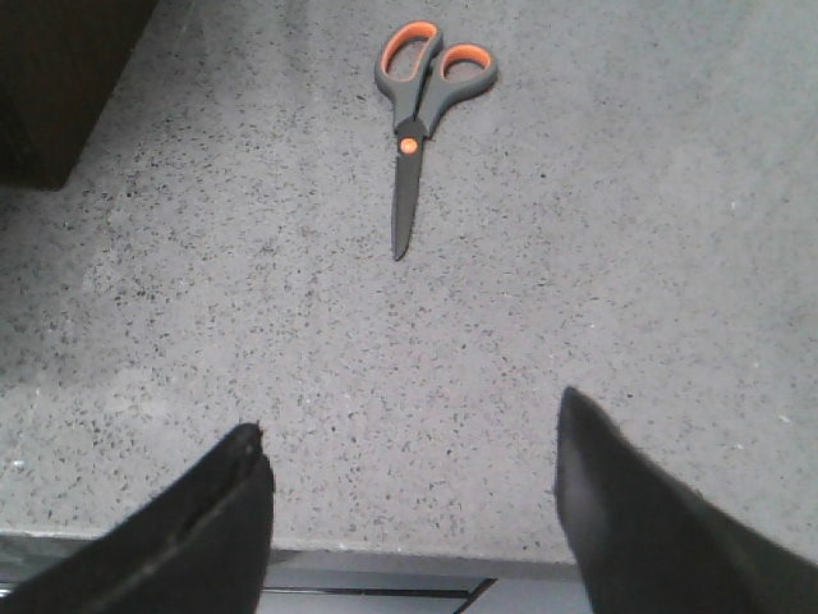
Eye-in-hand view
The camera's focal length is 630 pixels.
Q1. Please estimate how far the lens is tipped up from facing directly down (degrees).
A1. 33°

